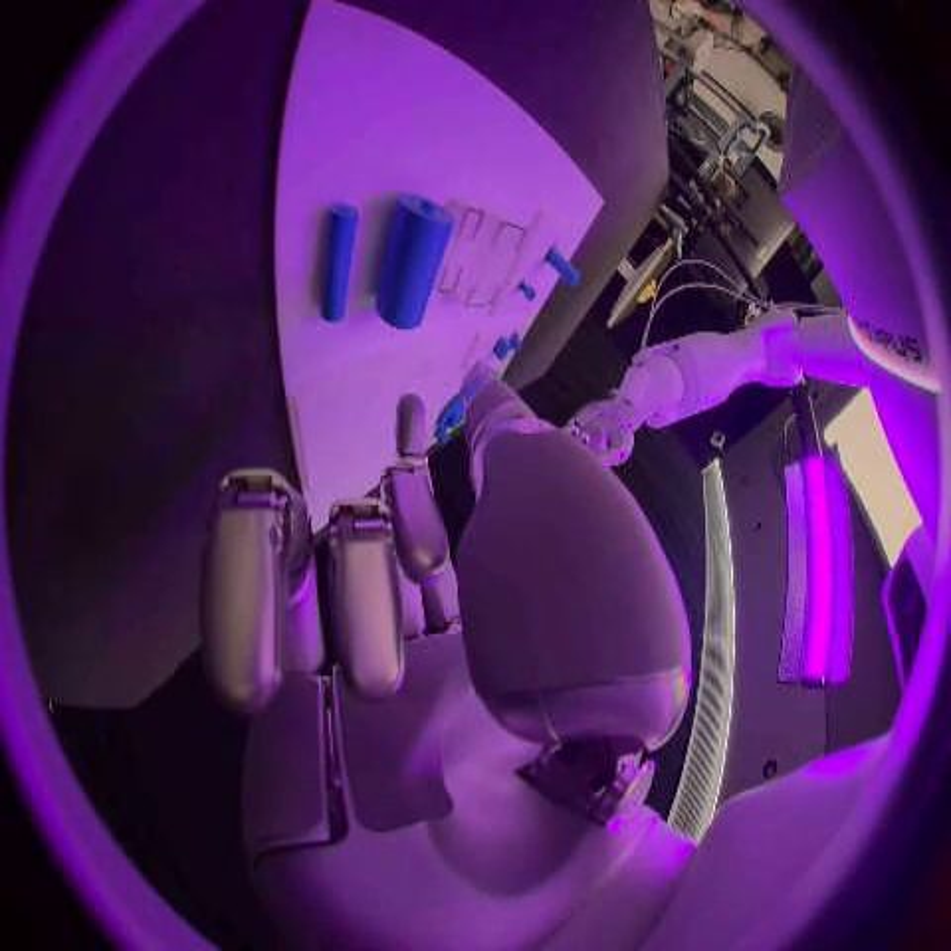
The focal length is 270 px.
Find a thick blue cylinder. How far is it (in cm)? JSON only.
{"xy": [417, 236], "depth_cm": 11.2}
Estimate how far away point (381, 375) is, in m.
0.22
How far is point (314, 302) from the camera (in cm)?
12.3
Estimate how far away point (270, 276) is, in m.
0.10
